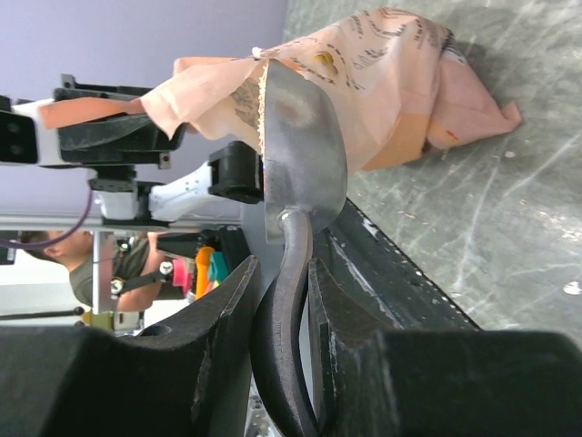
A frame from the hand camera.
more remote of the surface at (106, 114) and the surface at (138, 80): the surface at (138, 80)
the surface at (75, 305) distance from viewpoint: 3033 mm
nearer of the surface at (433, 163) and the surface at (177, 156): the surface at (433, 163)
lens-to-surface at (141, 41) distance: 689 mm
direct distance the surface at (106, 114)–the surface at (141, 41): 530 mm
